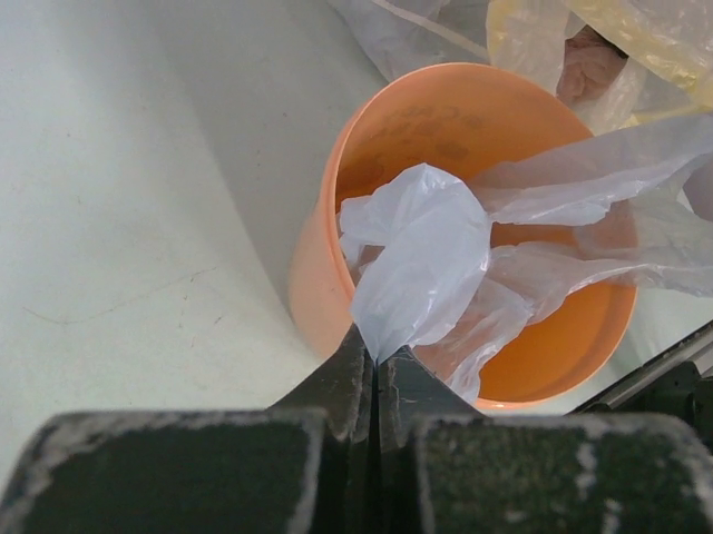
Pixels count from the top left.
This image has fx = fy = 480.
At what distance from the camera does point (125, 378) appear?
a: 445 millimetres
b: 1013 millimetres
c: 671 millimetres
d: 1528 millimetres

a

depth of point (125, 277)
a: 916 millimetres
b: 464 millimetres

b

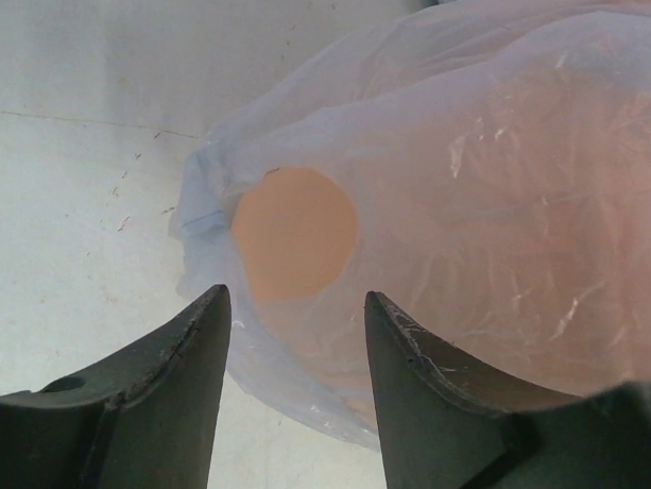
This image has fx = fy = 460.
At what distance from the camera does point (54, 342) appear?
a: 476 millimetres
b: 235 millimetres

b

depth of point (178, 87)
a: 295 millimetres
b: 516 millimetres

a

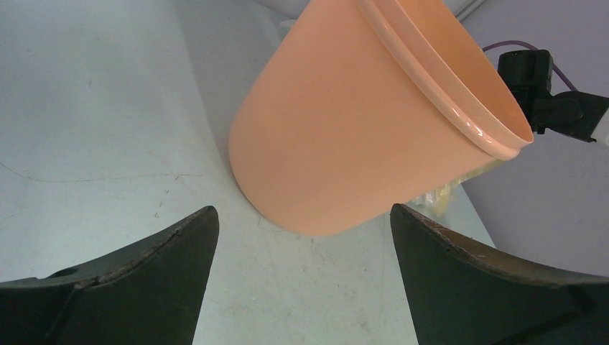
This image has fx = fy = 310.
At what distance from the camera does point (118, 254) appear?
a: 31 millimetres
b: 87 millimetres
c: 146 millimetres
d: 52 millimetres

b

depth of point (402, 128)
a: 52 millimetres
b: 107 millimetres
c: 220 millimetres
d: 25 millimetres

c

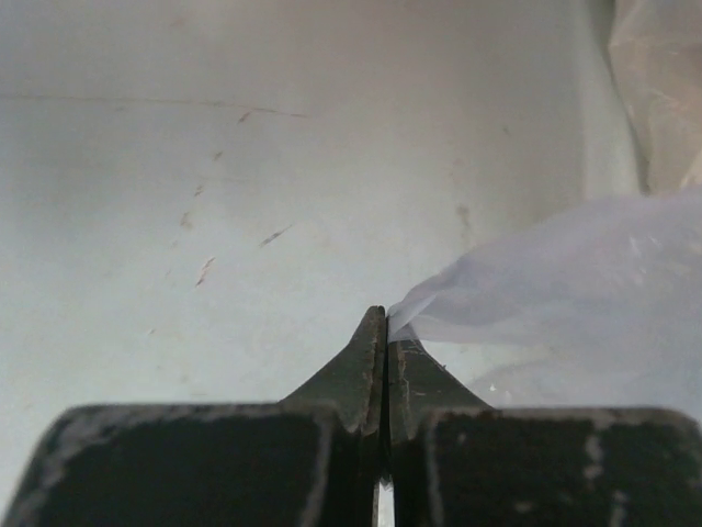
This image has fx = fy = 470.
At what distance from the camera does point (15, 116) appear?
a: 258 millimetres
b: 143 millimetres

b

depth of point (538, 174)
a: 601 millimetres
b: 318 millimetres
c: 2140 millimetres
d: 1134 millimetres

b

